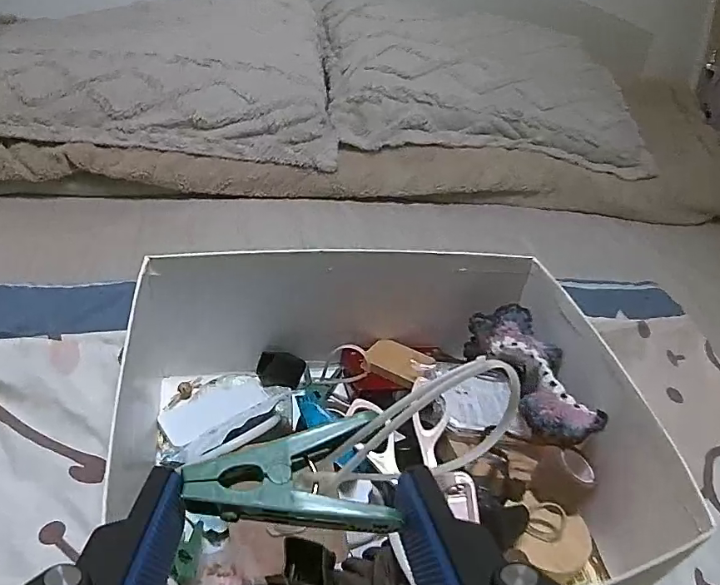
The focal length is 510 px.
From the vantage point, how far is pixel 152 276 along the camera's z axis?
0.329 metres

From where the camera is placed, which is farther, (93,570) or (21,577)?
(21,577)

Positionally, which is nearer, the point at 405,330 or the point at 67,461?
the point at 67,461

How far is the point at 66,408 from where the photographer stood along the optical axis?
12.87 inches

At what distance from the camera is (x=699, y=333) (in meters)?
0.542

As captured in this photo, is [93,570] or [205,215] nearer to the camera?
[93,570]

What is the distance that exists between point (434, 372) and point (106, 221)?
1.525 ft

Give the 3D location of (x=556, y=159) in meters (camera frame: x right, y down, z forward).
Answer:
(0.352, -0.240, 0.843)

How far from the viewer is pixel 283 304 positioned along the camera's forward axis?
37.4 cm

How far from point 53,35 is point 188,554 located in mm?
848

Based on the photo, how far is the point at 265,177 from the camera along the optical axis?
698mm

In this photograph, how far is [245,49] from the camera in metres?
0.725

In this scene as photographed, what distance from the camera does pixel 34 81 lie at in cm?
59.4

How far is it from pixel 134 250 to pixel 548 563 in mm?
518

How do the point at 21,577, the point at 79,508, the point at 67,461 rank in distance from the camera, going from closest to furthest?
1. the point at 21,577
2. the point at 79,508
3. the point at 67,461

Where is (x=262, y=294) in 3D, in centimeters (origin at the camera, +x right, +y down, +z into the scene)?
(-7.0, 0.1, 36.4)

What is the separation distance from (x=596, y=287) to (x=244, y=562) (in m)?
0.572

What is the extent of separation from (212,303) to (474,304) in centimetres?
20.7

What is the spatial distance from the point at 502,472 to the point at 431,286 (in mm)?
154

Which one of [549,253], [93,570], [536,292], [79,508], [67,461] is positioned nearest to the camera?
[93,570]

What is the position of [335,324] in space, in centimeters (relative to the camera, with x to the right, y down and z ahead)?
(-1.9, 2.4, 39.6)

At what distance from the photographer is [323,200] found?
2.389 ft

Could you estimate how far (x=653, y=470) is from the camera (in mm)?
264
